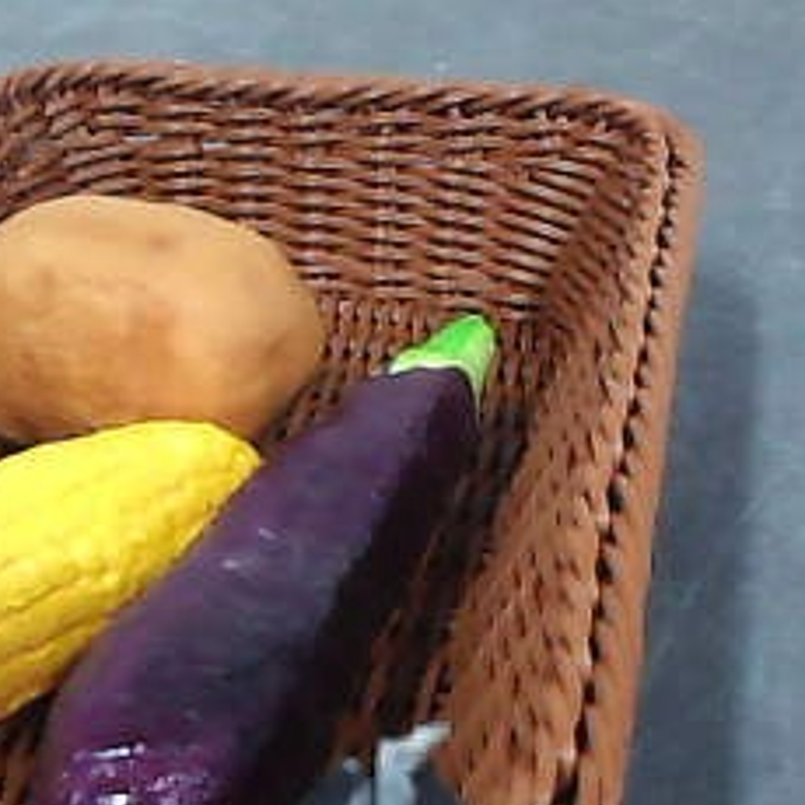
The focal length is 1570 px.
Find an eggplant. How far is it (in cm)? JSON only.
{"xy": [197, 715], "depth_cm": 23.5}
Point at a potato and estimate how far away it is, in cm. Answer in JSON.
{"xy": [96, 313], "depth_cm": 32.1}
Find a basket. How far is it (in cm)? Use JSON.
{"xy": [421, 201], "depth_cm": 42.4}
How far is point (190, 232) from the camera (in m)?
0.332
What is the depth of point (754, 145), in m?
0.552
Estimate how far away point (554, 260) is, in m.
0.418
